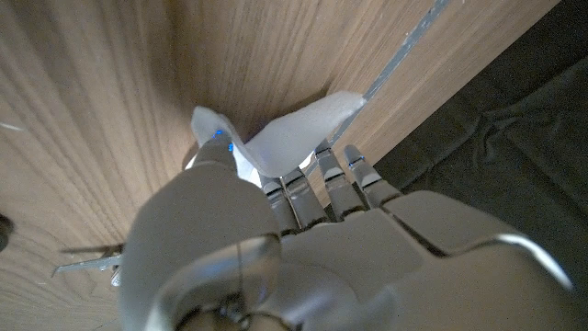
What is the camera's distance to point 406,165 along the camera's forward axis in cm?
44.6

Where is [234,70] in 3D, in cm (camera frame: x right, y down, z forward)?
(-3.1, -5.3, 11.6)

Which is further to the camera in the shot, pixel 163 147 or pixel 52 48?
pixel 163 147

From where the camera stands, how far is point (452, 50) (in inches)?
8.84

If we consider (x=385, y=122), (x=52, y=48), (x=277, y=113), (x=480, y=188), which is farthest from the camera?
(x=480, y=188)

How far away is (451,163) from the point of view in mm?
381

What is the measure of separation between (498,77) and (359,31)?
1.067 feet

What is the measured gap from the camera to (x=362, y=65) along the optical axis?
169 millimetres

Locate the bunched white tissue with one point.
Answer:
[296, 137]

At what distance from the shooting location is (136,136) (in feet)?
0.391

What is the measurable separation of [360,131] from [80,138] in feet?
0.900

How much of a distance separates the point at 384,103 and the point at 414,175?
0.839 feet

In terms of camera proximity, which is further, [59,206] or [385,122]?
[385,122]

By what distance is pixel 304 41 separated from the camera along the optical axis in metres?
0.123

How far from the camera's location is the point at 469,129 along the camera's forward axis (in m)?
0.351

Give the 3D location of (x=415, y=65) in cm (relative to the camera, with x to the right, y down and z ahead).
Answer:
(13.1, -10.0, 21.2)

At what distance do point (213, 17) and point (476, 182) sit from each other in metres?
0.457

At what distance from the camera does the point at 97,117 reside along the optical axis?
100 millimetres
